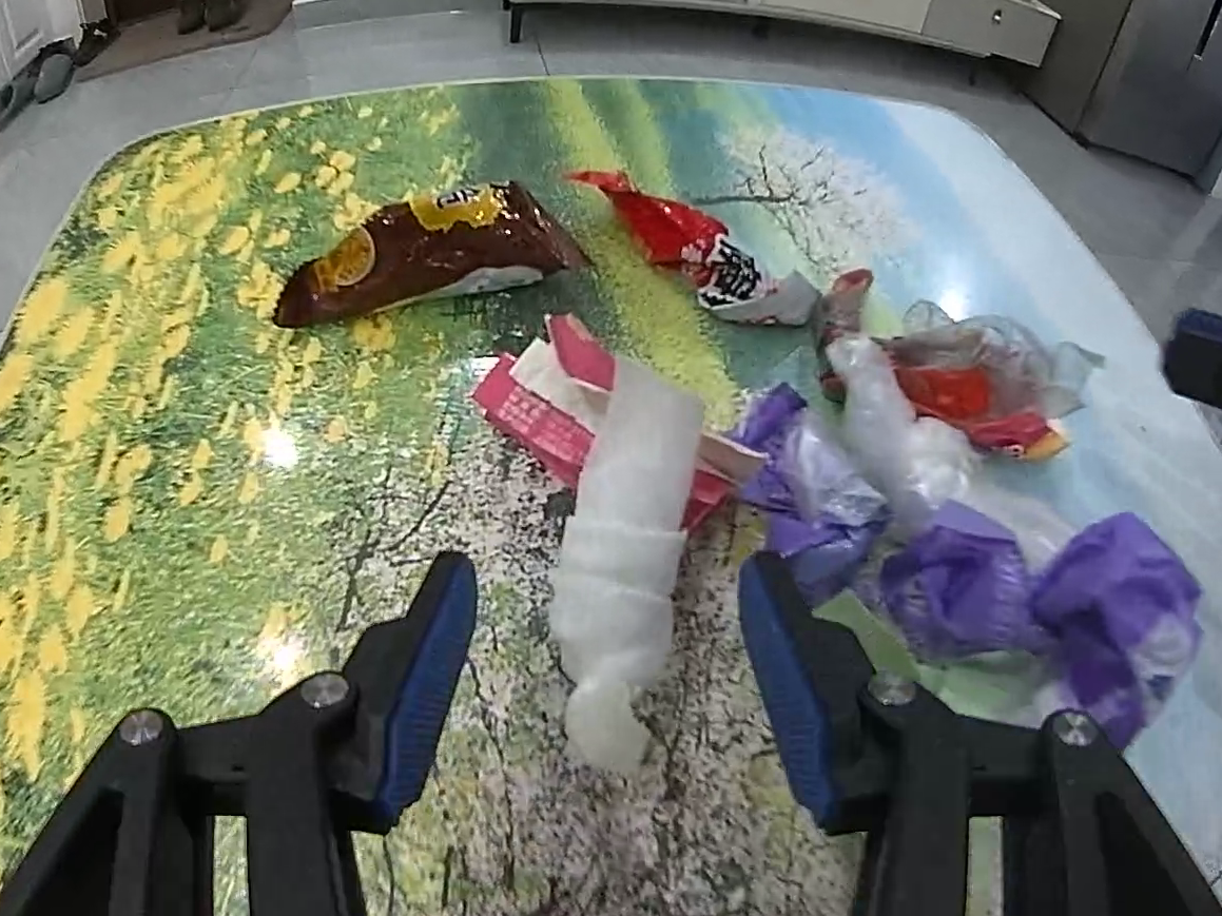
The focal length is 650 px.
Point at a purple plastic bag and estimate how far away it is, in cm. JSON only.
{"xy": [827, 515], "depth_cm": 15.5}
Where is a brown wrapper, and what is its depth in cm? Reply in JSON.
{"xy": [469, 239], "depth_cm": 21.1}
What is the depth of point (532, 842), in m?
0.127
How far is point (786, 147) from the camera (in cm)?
32.3
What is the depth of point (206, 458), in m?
0.181
